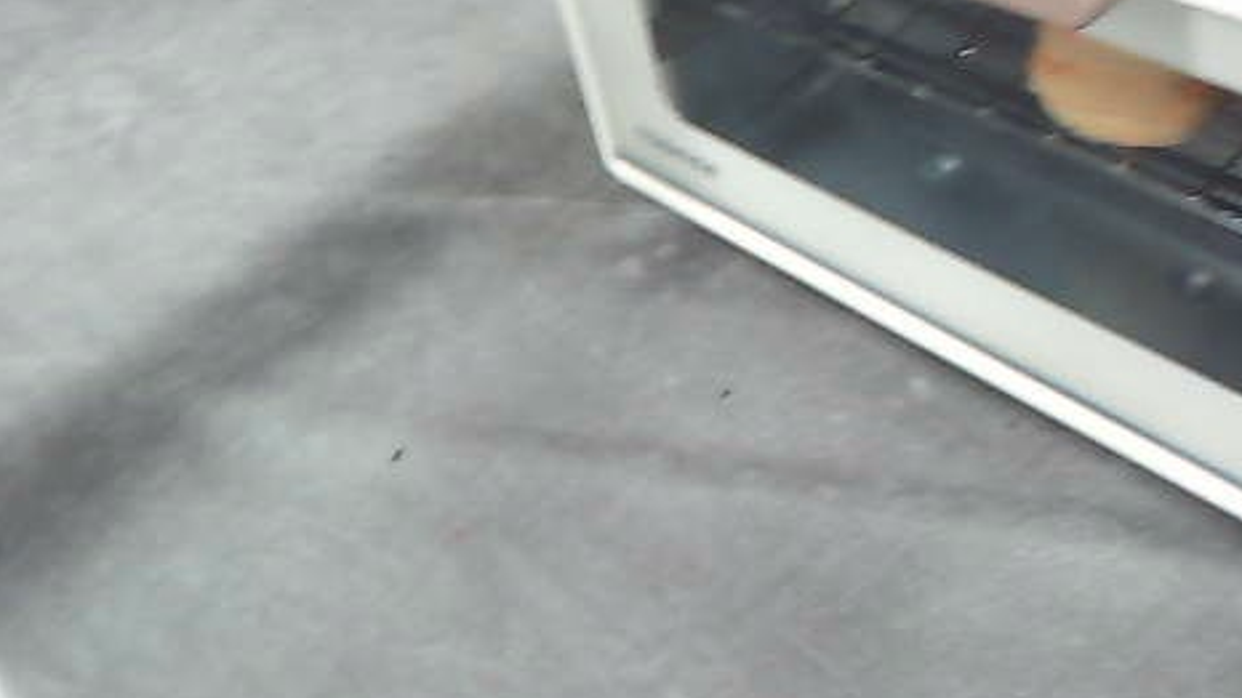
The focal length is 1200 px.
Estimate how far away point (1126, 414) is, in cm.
35.7
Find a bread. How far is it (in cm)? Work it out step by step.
Position in the image: (1110, 94)
Edge pixels: (1029, 64), (1198, 129)
Size in pixels = √((1198 - 1029)² + (129 - 64)²) = 181 px
Physical size ≈ 4.9 cm
Distance = focal length · physical size / size in pixels = 1200 · 4.9 / 181 = 32.5 cm
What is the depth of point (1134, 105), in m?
0.322
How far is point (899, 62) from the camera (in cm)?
47.1
